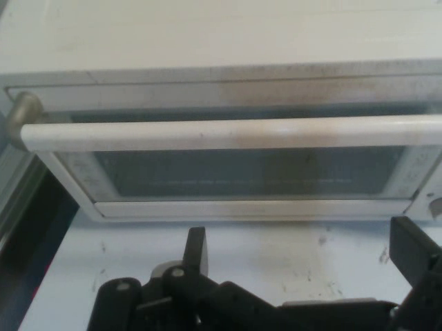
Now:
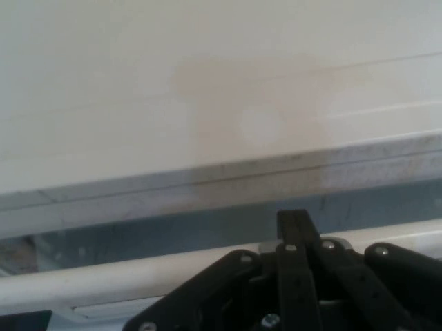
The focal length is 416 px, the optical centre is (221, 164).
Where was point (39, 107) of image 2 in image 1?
[91, 21]
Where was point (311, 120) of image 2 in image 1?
[275, 45]
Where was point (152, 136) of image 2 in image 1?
[165, 46]
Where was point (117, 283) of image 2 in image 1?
[131, 134]
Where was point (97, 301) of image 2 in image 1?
[117, 147]
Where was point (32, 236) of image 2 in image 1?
[76, 117]
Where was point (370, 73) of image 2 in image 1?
[323, 19]
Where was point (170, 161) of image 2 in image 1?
[175, 62]
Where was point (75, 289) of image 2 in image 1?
[104, 134]
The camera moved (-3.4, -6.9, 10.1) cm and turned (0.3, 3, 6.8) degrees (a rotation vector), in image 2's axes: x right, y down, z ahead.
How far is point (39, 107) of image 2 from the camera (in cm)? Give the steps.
Match in image 1: (91, 21)
Lens distortion: small
Corrected for the turn = (91, 21) rotated by (-0.3, -3, -6.8) degrees = (51, 39)
Parallax in y = 39 - 107 = -68 px
Pixels from centre = 39 - 164 = -125 px
Depth = (focal length * move down - pixels from centre * move ahead) / parallax = (416 * (-6.9) - (-125) * 10.1) / (-68) = (-2870.4 - (-1262.5)) / (-68) = -1607.9 / (-68) = 23.6 cm
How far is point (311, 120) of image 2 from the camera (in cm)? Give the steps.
Match in image 1: (275, 45)
Lens distortion: small
Corrected for the turn = (275, 45) rotated by (-0.3, -3, -6.8) degrees = (239, 44)
Parallax in y = 44 - 120 = -76 px
Pixels from centre = 44 - 164 = -120 px
Depth = (focal length * move down - pixels from centre * move ahead) / parallax = (416 * (-6.9) - (-120) * 10.1) / (-76) = (-2870.4 - (-1212)) / (-76) = -1658.4 / (-76) = 21.8 cm
